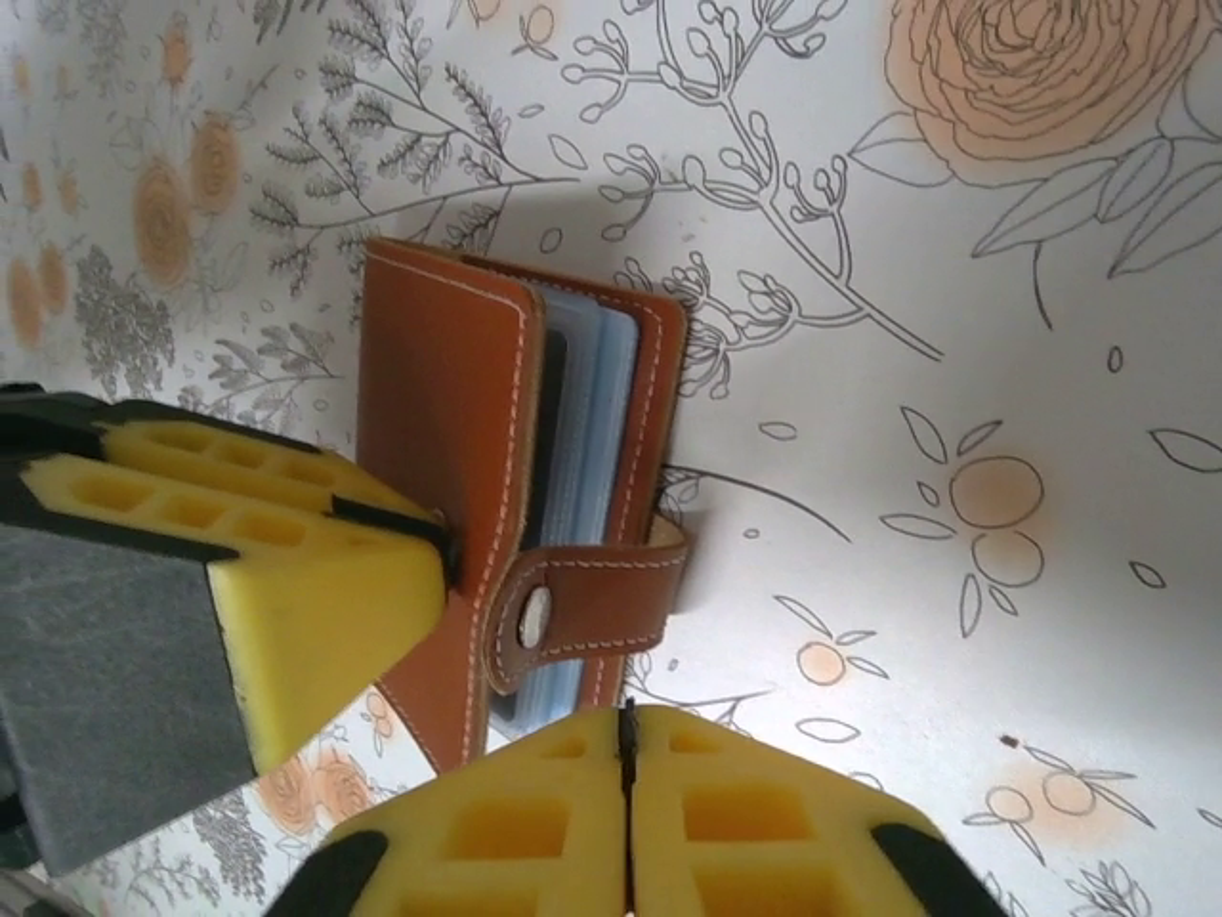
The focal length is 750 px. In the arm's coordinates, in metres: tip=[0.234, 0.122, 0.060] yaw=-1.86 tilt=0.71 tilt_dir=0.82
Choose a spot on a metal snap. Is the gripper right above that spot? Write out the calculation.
Metal snap: pixel (537, 612)
Where the gripper would land: (794, 623)
Offset right in the picture ≈ -0.027 m
Offset up in the picture ≈ 0.008 m
Picture right, in the arm's axes = (cos(yaw), sin(yaw)) = (cos(-1.86), sin(-1.86)) = (-0.285, -0.958)
Picture up, in the arm's axes = (-sin(yaw), cos(yaw)) = (0.958, -0.285)
Move = offset right · picture right + offset up · picture up = -0.027 · (-0.285, -0.958) + 0.008 · (0.958, -0.285) = (0.015, 0.024) m
Goal = tip + move = (0.234, 0.122) + (0.015, 0.024) = (0.249, 0.146) m
Distance to move = √(0.015² + 0.024²) = 0.028 m
Lined up (within 0.02 m)? 0.028 ≥ 0.02, so no
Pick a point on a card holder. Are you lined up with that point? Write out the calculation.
Card holder: pixel (451, 323)
Where the gripper would land: (794, 623)
Offset right in the picture ≈ -0.053 m
Offset up in the picture ≈ 0.053 m
Picture right, in the arm's axes = (cos(yaw), sin(yaw)) = (cos(-1.86), sin(-1.86)) = (-0.285, -0.958)
Picture up, in the arm's axes = (-sin(yaw), cos(yaw)) = (0.958, -0.285)
Move = offset right · picture right + offset up · picture up = -0.053 · (-0.285, -0.958) + 0.053 · (0.958, -0.285) = (0.066, 0.036) m
Goal = tip + move = (0.234, 0.122) + (0.066, 0.036) = (0.300, 0.158) m
Distance to move = √(0.066² + 0.036²) = 0.075 m
Lined up (within 0.02 m)? 0.075 ≥ 0.02, so no
